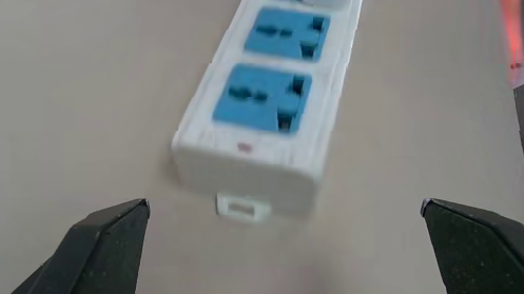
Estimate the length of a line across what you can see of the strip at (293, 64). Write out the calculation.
Real span: about 5.3 cm
Edges: (218, 47), (343, 76)
Apparent span = sqrt((343 - 218)^2 + (76 - 47)^2) = 128 px
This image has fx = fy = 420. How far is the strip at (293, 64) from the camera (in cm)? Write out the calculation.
Depth = focal length * real span / apparent span = 420 * 5.3 / 128 = 17.4 cm
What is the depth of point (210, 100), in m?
0.157
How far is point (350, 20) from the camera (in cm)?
18.2
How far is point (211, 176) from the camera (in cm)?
15.8
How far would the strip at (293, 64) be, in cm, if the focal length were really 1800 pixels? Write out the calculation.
Depth = focal length * real span / apparent span = 1800 * 5.3 / 128 = 74.5 cm
